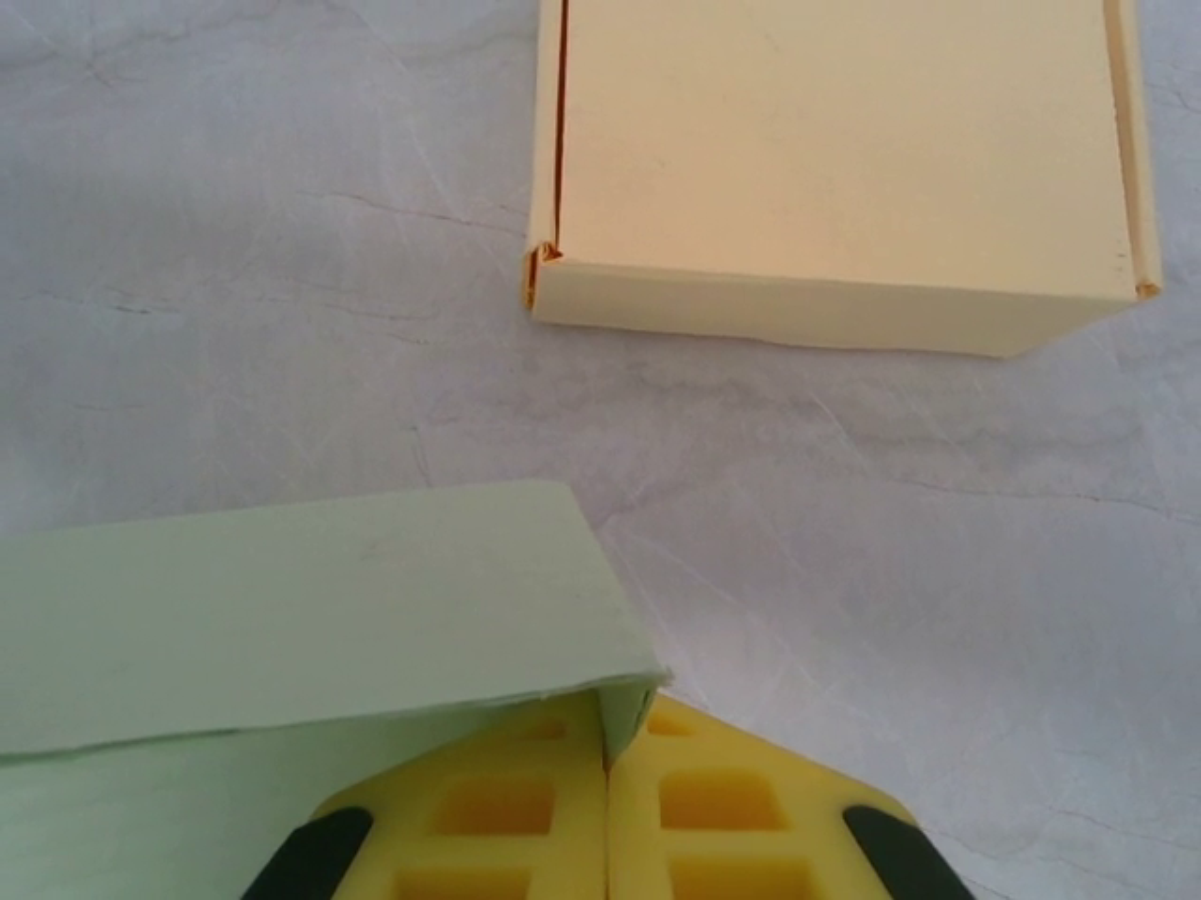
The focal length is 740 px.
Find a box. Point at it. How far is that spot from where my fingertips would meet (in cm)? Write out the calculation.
Where the fingertips would meet: pixel (603, 730), depth ≈ 9.3 cm
Box: pixel (856, 173), depth ≈ 17.3 cm
Forward = object depth - fingertip depth = 17.3 - 9.3 = 8.0 cm
Right of the fingertips ≈ 6.1 cm
Down from the fingertips ≈ -10.1 cm
Total distance = √(forward² + right² + down²) = √(8.0² + 6.1² + (-10.1)²) = 14.3 cm
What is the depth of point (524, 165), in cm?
21.1
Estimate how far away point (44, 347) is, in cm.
18.9
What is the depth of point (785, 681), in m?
0.197
